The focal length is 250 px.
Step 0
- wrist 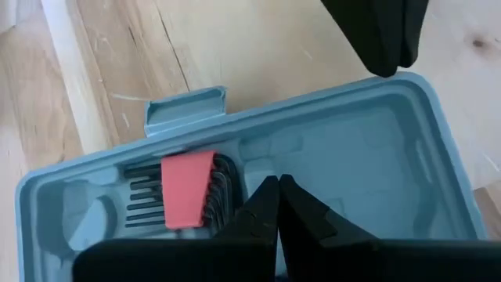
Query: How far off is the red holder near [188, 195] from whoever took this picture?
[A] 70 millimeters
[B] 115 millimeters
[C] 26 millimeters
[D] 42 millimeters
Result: B
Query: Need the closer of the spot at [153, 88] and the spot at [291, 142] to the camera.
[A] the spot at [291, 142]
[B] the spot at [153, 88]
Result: A
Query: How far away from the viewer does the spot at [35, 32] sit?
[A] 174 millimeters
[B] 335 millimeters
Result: A
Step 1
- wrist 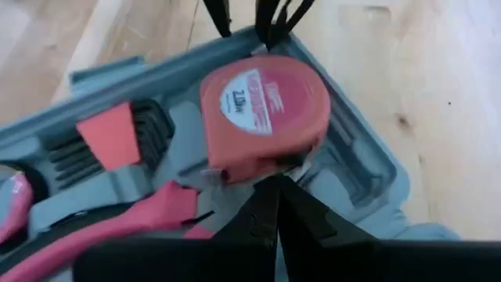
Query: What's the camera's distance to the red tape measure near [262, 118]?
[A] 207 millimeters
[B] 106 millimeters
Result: B
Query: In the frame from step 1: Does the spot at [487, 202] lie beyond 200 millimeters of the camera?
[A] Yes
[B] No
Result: B
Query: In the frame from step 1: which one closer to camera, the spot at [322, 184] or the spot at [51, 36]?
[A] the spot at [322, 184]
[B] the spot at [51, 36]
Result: A
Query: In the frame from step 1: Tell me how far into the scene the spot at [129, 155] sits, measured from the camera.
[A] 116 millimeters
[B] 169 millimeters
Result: A
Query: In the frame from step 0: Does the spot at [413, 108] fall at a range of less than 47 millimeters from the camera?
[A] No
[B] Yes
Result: A
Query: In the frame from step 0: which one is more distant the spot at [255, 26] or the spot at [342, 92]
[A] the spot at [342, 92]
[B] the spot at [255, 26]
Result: B
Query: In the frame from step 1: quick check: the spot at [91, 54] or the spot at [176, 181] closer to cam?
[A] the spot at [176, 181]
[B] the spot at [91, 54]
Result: A
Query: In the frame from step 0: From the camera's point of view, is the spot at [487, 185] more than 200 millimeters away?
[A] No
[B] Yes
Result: A
